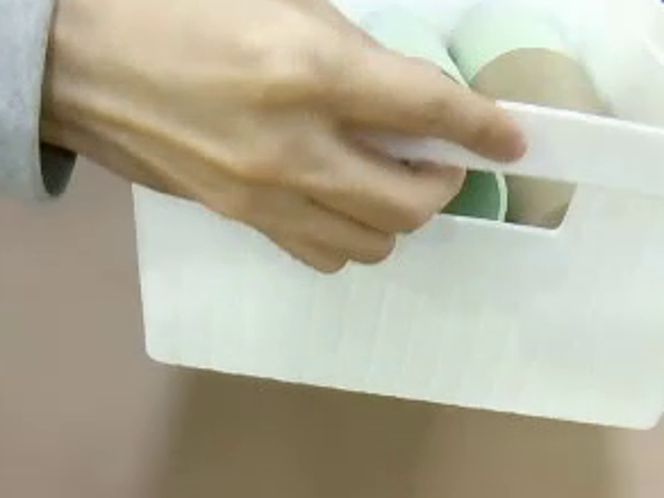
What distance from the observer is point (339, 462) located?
48.2 cm

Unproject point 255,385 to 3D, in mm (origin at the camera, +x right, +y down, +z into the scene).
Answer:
(-48, 87, 518)

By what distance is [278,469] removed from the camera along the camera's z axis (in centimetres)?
47.6

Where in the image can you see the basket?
[469,292]

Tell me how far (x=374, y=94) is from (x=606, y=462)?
0.361 meters

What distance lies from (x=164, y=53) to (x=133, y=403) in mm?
331

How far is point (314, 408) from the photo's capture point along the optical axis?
0.509 meters

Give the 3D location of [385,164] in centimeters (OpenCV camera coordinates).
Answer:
(1.6, -2.5, 23.9)

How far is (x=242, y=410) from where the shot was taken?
19.89 inches

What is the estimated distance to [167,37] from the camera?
0.218 m

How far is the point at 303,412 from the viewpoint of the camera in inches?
19.95

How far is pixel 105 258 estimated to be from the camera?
59.1cm

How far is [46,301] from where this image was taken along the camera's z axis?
1.832ft

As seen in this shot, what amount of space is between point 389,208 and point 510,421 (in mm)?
311
